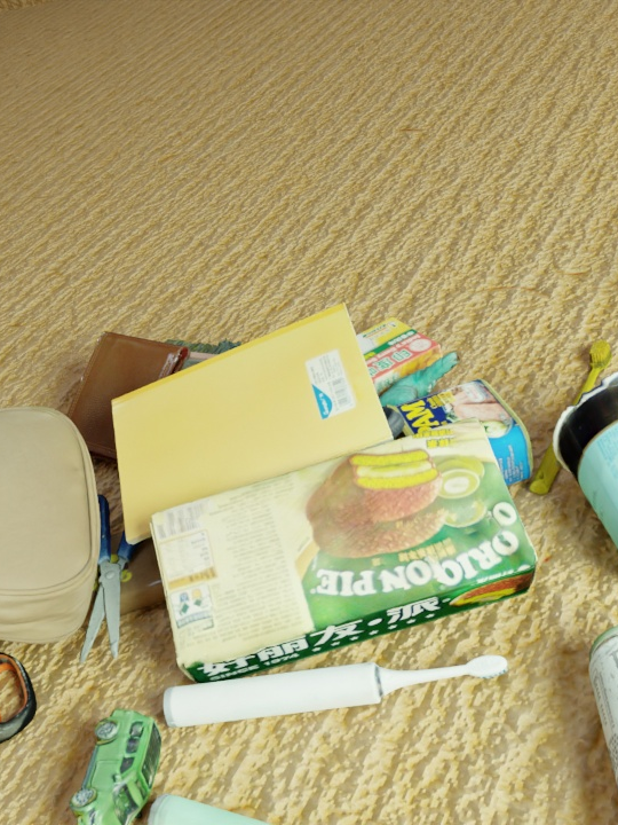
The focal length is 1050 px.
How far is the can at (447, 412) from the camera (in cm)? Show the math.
Edge pixels: (386, 407), (531, 476)
Actual span across the view ≈ 12.5 cm
Apparent span = √((531 - 386)² + (476 - 407)²) = 161 px
Depth = focal length × actual span / apparent span = 1050 × 12.5 / 161 = 81.5 cm
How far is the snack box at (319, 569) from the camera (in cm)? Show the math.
Edge pixels: (165, 603), (514, 501)
Actual span across the view ≈ 24.7 cm
Apparent span = √((514 - 165)² + (603 - 501)²) = 364 px
Depth = focal length × actual span / apparent span = 1050 × 24.7 / 364 = 71.2 cm
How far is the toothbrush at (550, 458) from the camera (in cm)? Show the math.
Edge pixels: (605, 341), (537, 494)
Actual span across the view ≈ 13.4 cm
Apparent span = √((605 - 537)² + (494 - 341)²) = 167 px
Depth = focal length × actual span / apparent span = 1050 × 13.4 / 167 = 84.3 cm
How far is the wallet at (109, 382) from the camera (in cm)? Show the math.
Edge pixels: (175, 345), (93, 456)
Actual span across the view ≈ 12.9 cm
Apparent span = √((175 - 93)² + (456 - 345)²) = 138 px
Depth = focal length × actual span / apparent span = 1050 × 12.9 / 138 = 98.2 cm
